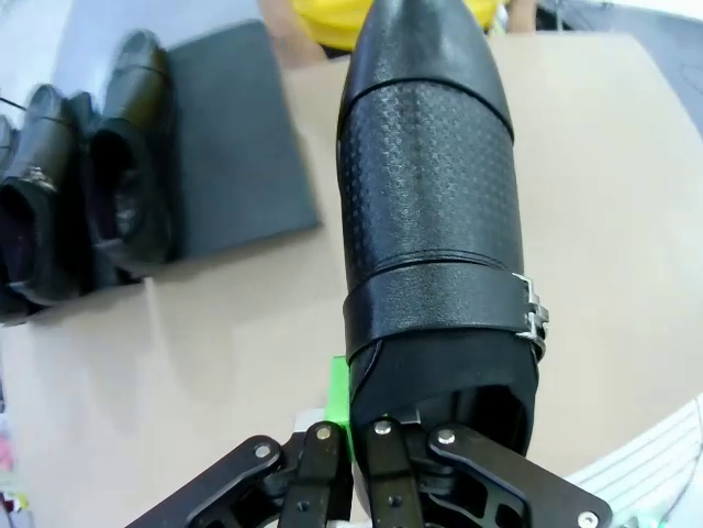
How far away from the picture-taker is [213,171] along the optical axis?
1.258 feet

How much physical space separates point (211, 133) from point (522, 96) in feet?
1.35

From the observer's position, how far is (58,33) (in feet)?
5.46

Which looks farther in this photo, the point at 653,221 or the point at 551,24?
the point at 551,24

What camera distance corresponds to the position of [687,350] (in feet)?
1.29

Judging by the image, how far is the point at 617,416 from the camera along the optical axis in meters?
0.38

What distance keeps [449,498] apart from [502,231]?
0.09m

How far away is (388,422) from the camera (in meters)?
0.11

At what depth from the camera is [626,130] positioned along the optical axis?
47.7cm

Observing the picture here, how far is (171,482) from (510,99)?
649 millimetres

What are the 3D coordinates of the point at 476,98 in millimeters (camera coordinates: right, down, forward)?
(47, -66, 138)

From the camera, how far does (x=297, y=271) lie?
43.8 cm

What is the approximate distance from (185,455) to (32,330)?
0.963ft

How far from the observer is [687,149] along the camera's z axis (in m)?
0.47

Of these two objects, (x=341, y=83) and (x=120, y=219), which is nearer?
(x=120, y=219)

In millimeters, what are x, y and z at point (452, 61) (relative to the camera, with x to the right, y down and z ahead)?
(38, -82, 138)

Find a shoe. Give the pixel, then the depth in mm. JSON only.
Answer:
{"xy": [435, 220], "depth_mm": 125}

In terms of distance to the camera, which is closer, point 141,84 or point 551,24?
point 141,84
